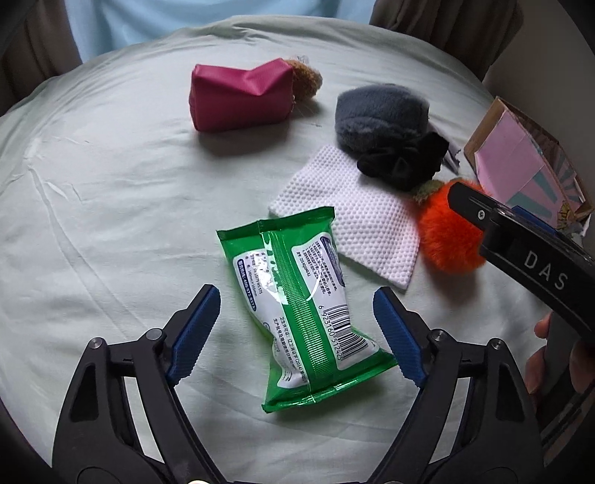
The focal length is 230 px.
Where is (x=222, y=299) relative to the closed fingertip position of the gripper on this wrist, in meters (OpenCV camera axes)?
(-0.047, 0.010, 0.002)

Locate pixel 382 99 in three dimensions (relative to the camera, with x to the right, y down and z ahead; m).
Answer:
(0.072, -0.110, 0.165)

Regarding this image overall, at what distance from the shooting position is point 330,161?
0.661ft

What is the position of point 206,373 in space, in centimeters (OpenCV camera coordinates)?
(-5.5, 8.7, 10.8)

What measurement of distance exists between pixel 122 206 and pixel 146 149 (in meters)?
0.07

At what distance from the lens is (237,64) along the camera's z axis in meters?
0.28

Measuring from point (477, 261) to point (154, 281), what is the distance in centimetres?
22.5

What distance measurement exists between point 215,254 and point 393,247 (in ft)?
0.42

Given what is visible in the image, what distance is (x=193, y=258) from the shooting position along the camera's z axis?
143 millimetres

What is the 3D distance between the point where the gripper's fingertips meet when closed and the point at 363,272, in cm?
5.1

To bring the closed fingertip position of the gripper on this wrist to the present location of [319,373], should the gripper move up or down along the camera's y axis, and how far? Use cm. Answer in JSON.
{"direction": "down", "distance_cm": 3.2}

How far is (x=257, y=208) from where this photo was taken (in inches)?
6.59

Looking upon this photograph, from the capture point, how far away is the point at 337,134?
22.0 centimetres

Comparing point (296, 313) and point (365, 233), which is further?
point (365, 233)

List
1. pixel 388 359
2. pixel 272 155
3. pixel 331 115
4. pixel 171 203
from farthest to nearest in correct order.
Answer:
pixel 331 115 → pixel 272 155 → pixel 171 203 → pixel 388 359

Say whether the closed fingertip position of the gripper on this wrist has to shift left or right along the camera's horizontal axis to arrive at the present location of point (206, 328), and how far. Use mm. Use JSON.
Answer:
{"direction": "left", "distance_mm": 43}

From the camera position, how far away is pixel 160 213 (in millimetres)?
155

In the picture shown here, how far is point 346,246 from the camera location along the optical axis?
15.9 centimetres

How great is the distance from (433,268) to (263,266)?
0.14 m

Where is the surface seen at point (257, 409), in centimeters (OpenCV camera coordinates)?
(-2.4, 10.6, 10.2)

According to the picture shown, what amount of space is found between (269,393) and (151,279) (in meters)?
0.10

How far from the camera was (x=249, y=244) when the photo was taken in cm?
12.8

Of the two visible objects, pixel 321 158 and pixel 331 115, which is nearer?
pixel 321 158

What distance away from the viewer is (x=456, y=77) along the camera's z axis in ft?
1.41

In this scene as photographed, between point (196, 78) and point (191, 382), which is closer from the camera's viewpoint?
point (191, 382)

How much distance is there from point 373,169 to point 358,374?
147 millimetres

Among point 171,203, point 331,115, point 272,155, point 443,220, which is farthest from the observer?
point 331,115
